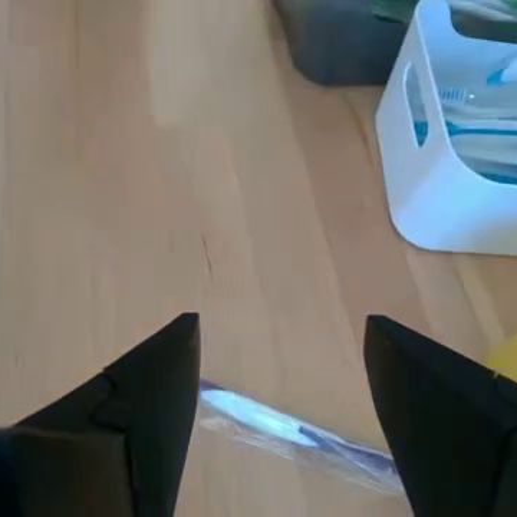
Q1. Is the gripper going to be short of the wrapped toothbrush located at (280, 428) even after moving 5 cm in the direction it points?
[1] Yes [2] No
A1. [1]

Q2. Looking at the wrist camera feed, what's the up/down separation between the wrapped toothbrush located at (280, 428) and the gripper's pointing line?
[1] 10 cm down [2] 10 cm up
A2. [1]

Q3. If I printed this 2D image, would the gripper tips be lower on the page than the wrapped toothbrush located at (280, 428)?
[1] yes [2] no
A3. [2]

